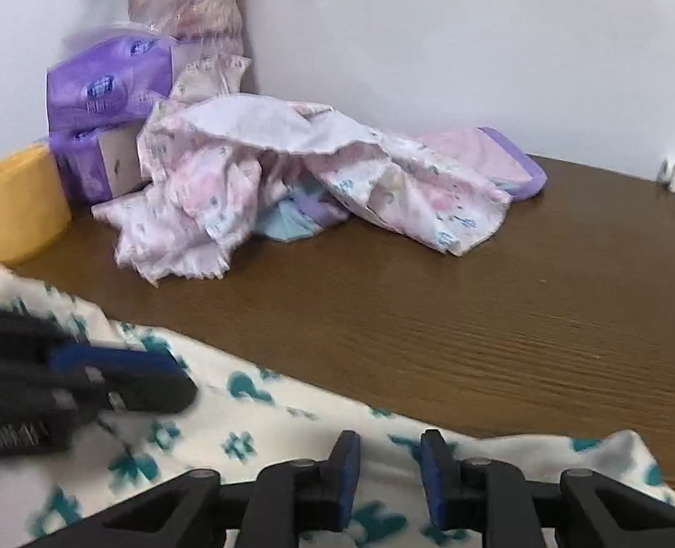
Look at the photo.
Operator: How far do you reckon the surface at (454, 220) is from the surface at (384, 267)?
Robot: 57 millimeters
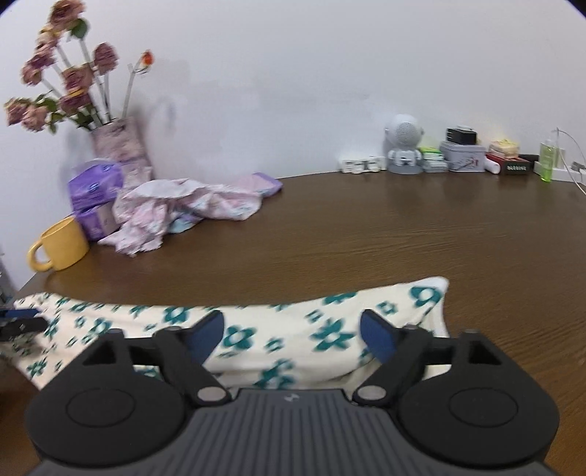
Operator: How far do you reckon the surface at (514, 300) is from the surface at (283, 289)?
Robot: 233 millimeters
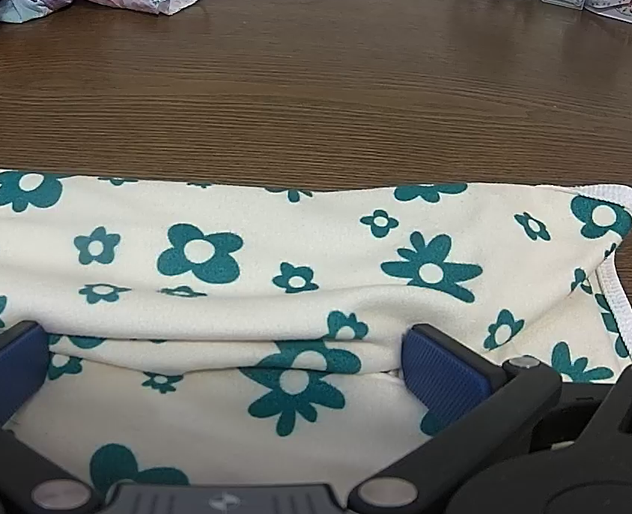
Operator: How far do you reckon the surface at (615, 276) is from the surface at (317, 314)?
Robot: 134 millimeters
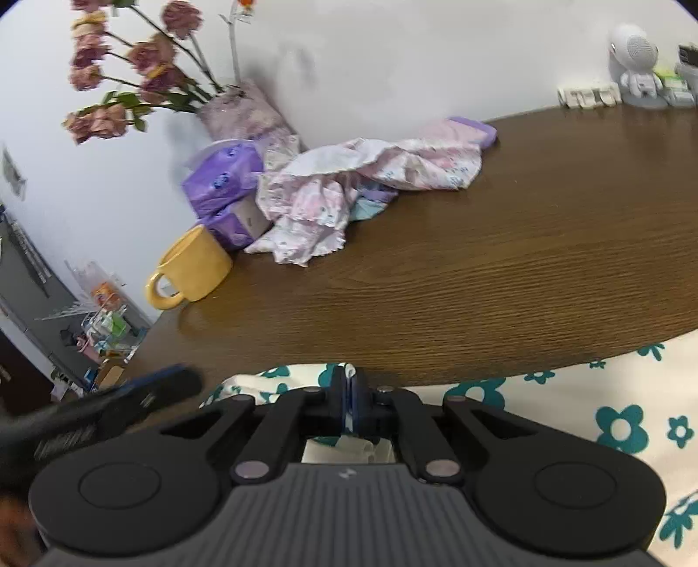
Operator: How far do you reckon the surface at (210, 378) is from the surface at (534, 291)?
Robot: 284 millimeters
